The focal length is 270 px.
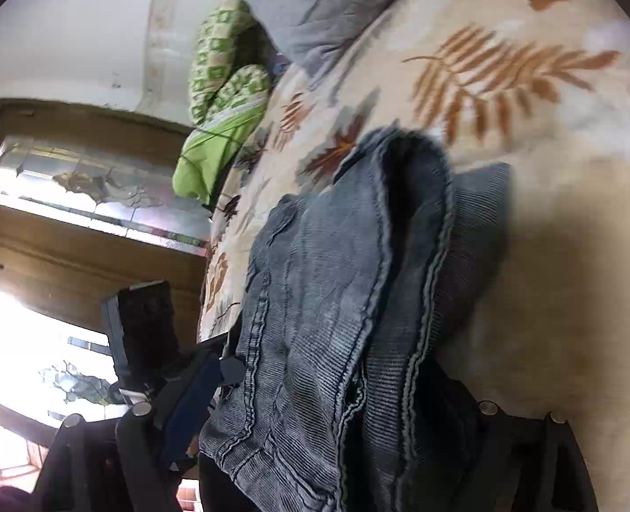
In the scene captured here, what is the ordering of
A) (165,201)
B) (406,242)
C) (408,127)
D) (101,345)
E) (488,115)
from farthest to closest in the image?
(165,201)
(101,345)
(408,127)
(488,115)
(406,242)

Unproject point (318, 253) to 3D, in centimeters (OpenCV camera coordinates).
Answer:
(0.1, -0.1, 12.3)

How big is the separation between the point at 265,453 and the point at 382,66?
35.1cm

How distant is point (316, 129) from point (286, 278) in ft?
0.857

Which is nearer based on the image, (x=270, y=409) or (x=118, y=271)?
(x=270, y=409)

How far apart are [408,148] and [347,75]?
29.7 centimetres

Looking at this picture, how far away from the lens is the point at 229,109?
565mm

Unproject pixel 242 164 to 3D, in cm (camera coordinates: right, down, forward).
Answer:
(-17.4, -22.5, 62.8)

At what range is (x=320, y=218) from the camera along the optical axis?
127mm

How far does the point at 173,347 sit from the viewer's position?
0.812 ft

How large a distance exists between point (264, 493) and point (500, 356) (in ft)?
0.459

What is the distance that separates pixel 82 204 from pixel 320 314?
130.3 cm

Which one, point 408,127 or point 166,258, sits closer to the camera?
point 408,127

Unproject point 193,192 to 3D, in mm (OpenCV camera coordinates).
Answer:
(-358, -194, 747)

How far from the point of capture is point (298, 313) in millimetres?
128

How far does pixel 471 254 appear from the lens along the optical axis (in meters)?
0.097

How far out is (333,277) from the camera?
0.108 m

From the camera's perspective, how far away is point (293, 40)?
34.5 cm

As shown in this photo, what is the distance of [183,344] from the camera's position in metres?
1.003

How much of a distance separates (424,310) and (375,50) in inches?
12.82

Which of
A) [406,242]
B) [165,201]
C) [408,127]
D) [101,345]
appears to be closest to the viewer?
[406,242]

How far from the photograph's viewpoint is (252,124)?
23.35 inches

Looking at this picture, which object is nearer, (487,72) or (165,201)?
(487,72)
